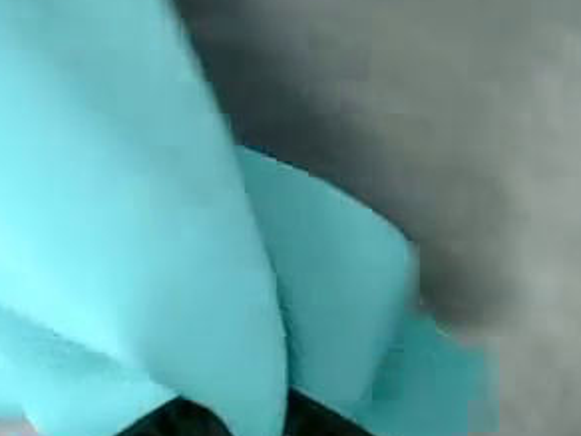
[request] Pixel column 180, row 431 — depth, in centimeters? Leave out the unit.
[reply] 11.9
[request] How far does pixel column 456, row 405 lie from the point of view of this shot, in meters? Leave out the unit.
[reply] 0.241
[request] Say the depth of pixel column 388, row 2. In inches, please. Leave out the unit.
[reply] 8.2
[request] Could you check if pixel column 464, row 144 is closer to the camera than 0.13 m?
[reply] No
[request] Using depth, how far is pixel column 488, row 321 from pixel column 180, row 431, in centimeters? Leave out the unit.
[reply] 13.4
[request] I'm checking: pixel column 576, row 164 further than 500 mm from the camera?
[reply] No
